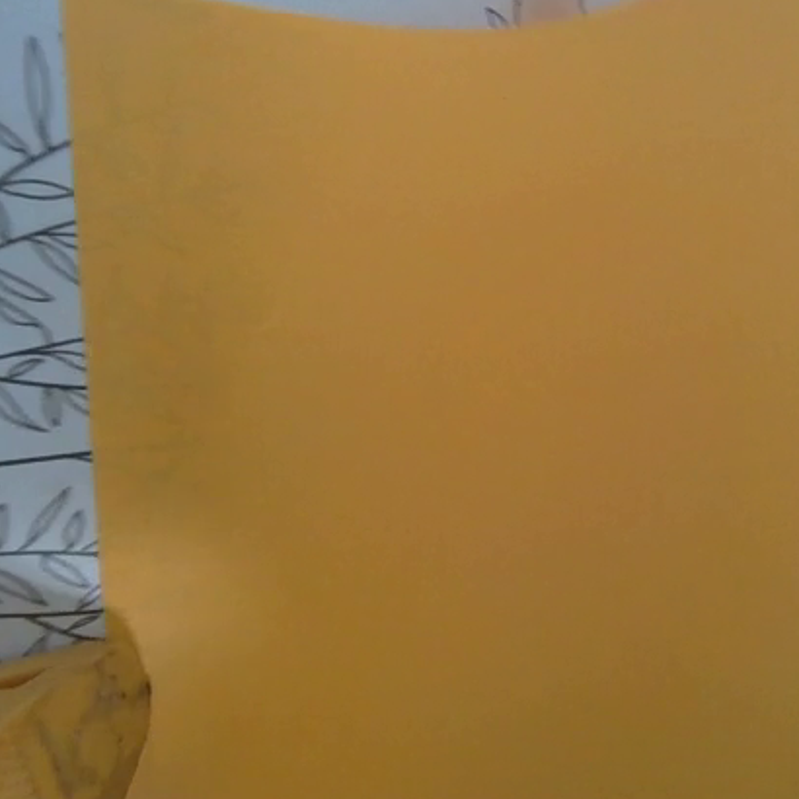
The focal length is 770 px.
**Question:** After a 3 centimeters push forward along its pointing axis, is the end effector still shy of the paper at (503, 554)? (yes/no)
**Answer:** No.

